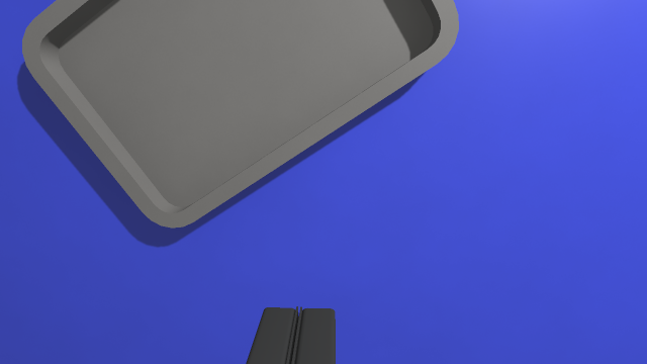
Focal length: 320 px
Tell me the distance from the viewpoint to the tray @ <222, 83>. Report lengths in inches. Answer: 6 in
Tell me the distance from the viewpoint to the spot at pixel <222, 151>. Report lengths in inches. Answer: 7 in
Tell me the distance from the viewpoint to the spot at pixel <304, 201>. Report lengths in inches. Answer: 7 in
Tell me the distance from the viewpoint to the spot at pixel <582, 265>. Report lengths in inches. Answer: 7 in
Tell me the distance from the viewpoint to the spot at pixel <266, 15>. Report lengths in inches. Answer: 6 in
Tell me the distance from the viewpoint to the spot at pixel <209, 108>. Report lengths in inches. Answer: 6 in
